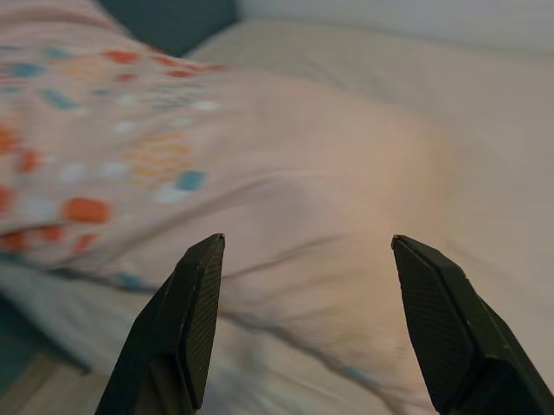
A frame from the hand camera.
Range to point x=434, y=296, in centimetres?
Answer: Looks like 8.4 centimetres.
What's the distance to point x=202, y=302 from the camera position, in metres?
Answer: Maybe 0.084 metres.
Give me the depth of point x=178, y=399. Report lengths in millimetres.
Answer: 74 millimetres, roughly.
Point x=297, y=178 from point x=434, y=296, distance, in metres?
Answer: About 0.203 metres, straight-line.
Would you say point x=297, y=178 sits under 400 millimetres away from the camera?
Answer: Yes
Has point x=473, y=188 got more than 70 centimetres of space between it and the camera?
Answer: No
